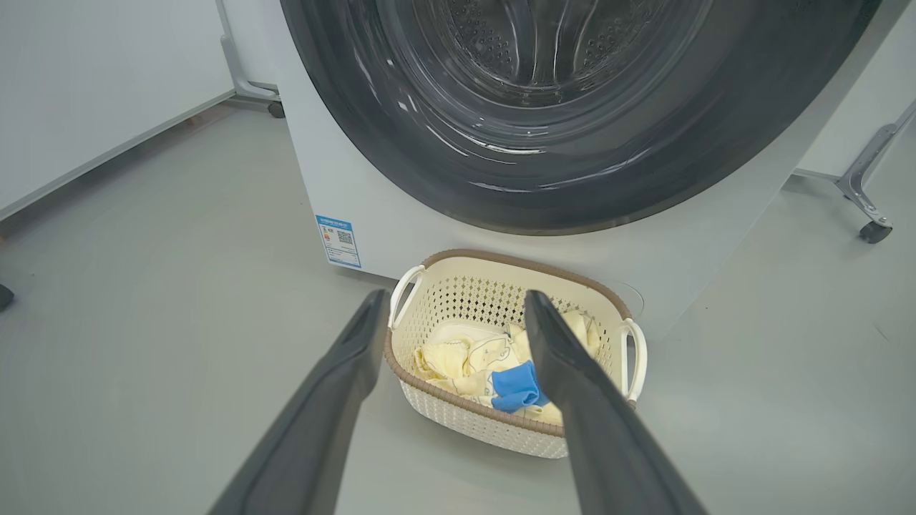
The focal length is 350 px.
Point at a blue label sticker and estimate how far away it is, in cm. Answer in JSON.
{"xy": [338, 240], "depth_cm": 59.9}
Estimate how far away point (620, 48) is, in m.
0.335
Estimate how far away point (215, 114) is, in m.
1.180
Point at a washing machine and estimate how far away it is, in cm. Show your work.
Location: (574, 134)
Endpoints: (301, 169), (793, 169)
Size in the image = 793 - 301 = 492 px
Real size: about 58.2 cm
Distance from the camera = focal length * real size / size in the image = 350 * 58.2 / 492 = 41.4 cm
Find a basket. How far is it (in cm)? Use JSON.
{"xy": [466, 299], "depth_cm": 56.6}
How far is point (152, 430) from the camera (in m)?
0.451
